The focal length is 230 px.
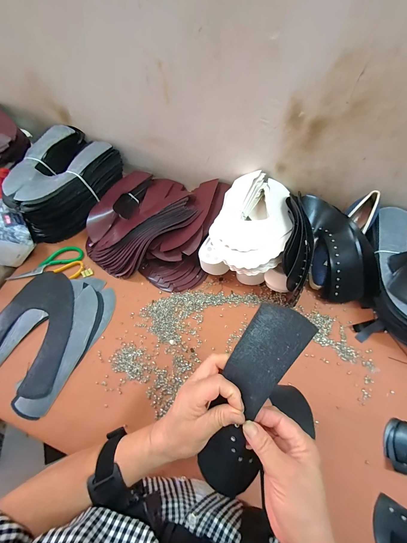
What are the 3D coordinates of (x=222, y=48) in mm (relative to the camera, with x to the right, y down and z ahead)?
(34, -393, 413)

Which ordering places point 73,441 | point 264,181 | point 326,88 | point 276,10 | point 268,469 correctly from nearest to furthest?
1. point 268,469
2. point 276,10
3. point 326,88
4. point 73,441
5. point 264,181

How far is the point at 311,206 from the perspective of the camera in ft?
1.812

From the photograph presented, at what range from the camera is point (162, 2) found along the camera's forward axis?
388mm

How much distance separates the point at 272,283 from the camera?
0.522 m

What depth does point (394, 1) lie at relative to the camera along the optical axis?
1.028ft

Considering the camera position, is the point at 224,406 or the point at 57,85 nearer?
the point at 224,406

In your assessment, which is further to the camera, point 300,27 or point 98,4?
point 98,4

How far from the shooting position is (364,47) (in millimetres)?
356

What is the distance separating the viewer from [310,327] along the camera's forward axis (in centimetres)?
25.9

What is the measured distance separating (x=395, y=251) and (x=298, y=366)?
1.031 ft

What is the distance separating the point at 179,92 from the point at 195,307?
18.55 inches

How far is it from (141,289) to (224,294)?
0.666ft

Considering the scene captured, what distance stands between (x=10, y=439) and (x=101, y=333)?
982 mm

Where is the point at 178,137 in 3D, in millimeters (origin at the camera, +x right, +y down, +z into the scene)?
(-63, -341, 595)

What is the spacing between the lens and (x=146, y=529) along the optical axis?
22.5 centimetres

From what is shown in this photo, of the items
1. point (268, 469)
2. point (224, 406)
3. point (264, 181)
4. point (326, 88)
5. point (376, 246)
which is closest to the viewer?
point (268, 469)

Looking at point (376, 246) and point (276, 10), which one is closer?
point (276, 10)

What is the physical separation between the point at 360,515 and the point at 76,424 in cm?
52.0

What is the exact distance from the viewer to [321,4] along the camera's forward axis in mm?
342

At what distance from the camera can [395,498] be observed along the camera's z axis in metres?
0.378

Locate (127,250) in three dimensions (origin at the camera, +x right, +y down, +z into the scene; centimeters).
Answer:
(-18.3, -5.1, 56.1)

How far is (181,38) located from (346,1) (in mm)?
261
